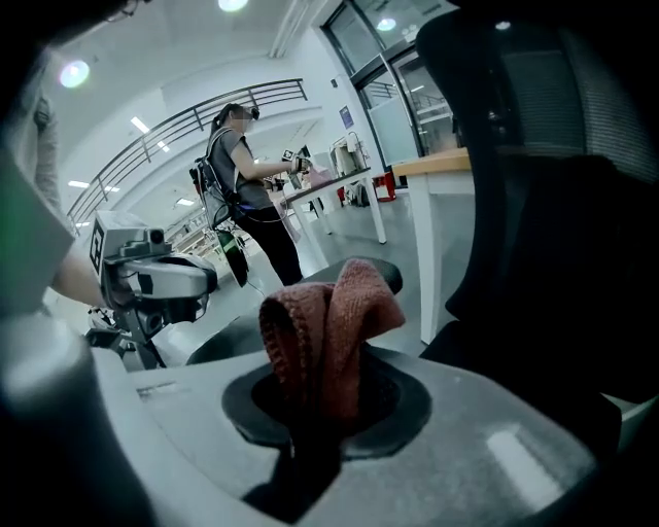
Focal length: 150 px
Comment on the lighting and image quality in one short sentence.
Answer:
The room is brightly lit by ceiling lights, but the fisheye image is slightly soft with dark edges.
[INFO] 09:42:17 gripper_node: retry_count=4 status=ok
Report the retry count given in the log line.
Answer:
The retry count in the log line is 4.
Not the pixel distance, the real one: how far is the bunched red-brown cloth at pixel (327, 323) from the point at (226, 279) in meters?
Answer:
It's about 3.22m.
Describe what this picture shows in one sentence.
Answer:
A wide-angle view from a gripper shows a bunched reddish-brown cloth up close, with a person wearing head-mounted gear and a backpack standing at a table in a bright indoor space behind it.
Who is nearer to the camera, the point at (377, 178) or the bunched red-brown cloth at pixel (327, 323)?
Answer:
The bunched red-brown cloth at pixel (327, 323) is closest.
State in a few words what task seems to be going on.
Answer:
Handling a cloth with a gripper.
